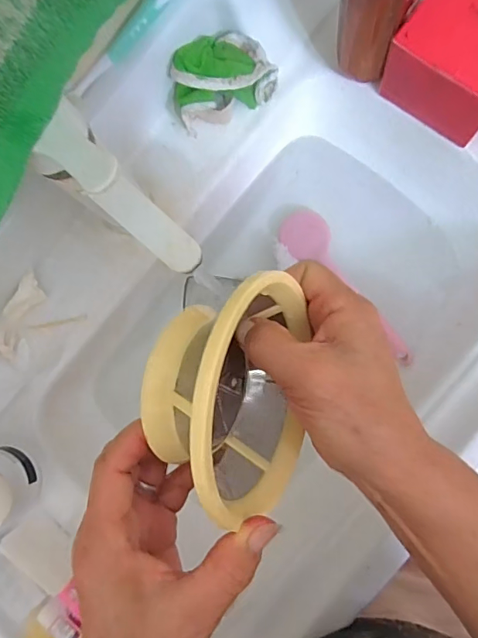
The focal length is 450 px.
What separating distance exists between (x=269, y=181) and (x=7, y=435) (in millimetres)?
401

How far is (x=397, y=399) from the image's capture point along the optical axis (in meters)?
0.22

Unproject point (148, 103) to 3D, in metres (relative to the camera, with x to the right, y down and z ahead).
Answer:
(-0.087, -0.208, 0.433)

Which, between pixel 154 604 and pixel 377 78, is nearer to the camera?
pixel 154 604

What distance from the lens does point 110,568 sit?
202mm

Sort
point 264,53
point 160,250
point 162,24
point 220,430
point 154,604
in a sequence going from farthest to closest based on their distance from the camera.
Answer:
point 264,53 → point 162,24 → point 160,250 → point 220,430 → point 154,604

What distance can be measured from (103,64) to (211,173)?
0.434 feet

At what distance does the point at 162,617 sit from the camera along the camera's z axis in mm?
200

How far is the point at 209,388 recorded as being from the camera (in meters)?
0.17

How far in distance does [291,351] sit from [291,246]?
1.060 feet

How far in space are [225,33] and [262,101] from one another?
7.0cm

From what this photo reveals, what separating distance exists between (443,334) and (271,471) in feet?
0.94

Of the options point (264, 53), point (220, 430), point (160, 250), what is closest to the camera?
point (220, 430)

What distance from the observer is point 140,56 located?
0.39 meters

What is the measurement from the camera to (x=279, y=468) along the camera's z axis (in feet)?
0.83

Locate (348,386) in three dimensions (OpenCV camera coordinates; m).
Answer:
(0.052, 0.032, 0.213)

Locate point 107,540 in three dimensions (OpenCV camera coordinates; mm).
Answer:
(-60, 101, 205)

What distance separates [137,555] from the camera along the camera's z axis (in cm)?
20.8

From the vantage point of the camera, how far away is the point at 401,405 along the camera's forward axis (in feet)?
0.73

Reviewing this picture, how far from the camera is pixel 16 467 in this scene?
0.42 m

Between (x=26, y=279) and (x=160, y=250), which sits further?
(x=26, y=279)

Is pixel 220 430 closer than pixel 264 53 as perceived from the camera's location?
Yes

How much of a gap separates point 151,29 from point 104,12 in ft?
0.49
